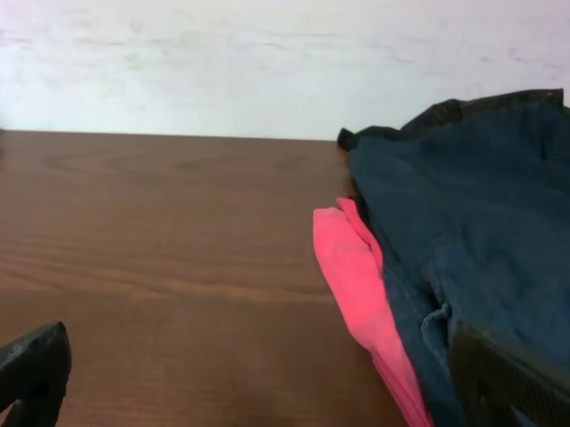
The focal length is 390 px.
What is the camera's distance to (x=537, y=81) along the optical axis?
1.850ft

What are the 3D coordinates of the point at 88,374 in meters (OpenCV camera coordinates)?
(-0.139, 0.114, 0.261)

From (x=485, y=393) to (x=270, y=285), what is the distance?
0.270 meters

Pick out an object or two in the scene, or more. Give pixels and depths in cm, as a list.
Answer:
- coral-red cloth [361, 285]: 33.9 cm
- white wall [238, 59]: 54.6 cm

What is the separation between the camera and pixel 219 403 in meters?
0.251

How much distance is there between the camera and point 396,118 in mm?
593

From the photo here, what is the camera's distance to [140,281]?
339 millimetres

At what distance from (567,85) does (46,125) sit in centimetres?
78.6

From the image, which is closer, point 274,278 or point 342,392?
point 342,392

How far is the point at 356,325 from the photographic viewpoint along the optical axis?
30.7cm

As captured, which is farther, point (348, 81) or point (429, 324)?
point (348, 81)

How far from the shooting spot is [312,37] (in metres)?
0.529

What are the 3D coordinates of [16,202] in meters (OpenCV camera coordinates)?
(-0.319, -0.014, 0.432)

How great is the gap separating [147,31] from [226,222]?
12.30 inches

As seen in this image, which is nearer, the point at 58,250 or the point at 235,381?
the point at 235,381

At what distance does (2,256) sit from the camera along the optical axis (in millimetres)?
354

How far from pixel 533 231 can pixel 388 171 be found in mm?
161

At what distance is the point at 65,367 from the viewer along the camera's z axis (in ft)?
0.298
